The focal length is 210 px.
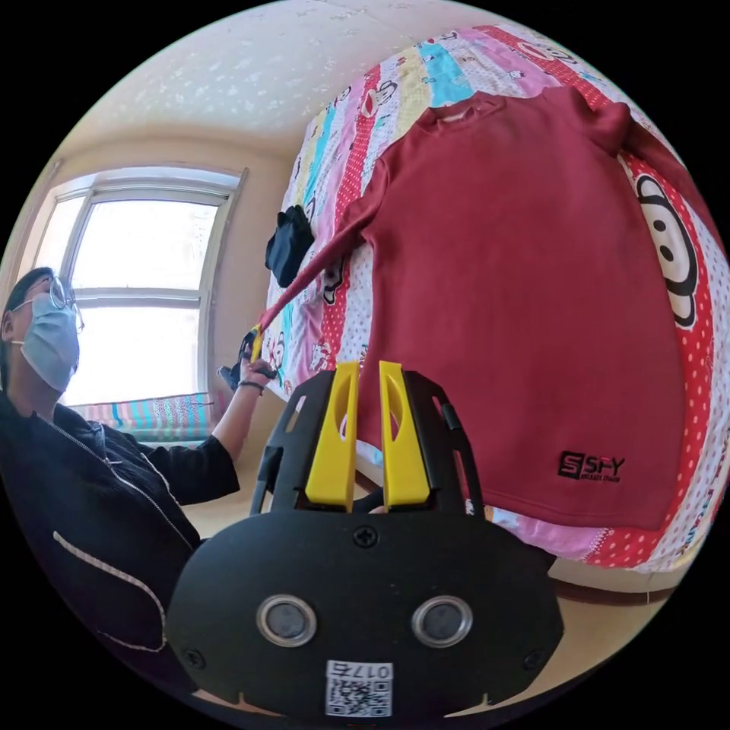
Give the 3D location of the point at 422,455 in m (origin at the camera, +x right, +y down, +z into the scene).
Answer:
(0.021, 0.030, 0.072)

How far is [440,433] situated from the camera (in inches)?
3.07

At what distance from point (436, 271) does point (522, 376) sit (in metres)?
0.179

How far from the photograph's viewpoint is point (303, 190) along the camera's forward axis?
68.7 centimetres

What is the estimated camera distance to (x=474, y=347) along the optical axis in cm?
23.1

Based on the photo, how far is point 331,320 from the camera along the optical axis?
0.488m

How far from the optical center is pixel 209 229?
1.057 meters

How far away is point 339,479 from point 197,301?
1613 millimetres

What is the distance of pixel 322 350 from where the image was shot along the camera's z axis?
1.681 feet

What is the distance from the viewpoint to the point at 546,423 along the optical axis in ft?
0.532

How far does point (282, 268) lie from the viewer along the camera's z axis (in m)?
0.653

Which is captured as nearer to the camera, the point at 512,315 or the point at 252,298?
the point at 512,315

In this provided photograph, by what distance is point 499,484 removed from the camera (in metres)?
0.186

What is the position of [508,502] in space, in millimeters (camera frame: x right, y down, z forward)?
(153, 138, 170)

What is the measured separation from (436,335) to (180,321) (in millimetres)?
1614

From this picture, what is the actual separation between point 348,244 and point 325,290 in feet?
0.452

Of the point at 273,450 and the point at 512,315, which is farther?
the point at 512,315

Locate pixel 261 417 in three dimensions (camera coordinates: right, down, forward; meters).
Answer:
(-0.743, 0.322, 1.413)

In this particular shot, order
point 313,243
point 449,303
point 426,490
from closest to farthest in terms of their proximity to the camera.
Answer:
1. point 426,490
2. point 449,303
3. point 313,243

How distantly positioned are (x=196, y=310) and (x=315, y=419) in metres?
1.602

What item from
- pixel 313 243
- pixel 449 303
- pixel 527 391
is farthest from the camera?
pixel 313 243

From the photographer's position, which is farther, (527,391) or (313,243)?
(313,243)

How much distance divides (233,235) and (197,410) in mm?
1130
